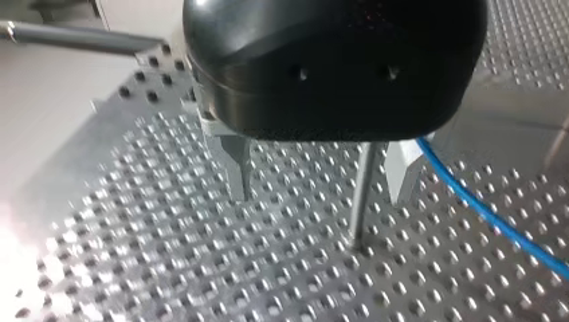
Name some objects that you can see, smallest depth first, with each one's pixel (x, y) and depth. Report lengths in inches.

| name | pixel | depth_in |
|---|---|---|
| metal rod | [368, 150] | 8.6 |
| metal rod | [99, 40] | 21.4 |

